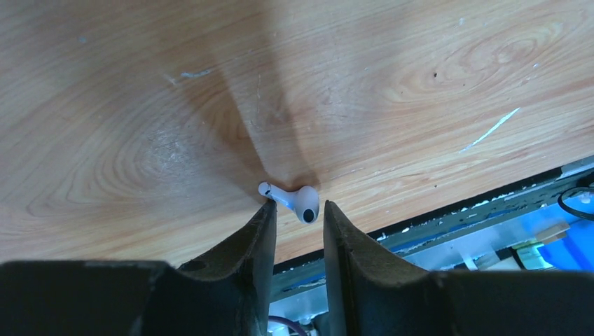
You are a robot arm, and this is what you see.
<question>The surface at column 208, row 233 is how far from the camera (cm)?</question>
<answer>Its depth is about 15.8 centimeters.</answer>
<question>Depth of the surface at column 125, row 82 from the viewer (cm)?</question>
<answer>Maybe 7.1 centimeters.</answer>
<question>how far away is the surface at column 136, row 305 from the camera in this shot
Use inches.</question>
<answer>Around 1.3 inches.</answer>
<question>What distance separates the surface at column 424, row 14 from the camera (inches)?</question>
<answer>3.1 inches, roughly.</answer>
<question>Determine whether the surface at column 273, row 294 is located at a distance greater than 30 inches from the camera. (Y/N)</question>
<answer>N</answer>
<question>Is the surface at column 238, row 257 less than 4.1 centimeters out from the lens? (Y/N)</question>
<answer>N</answer>
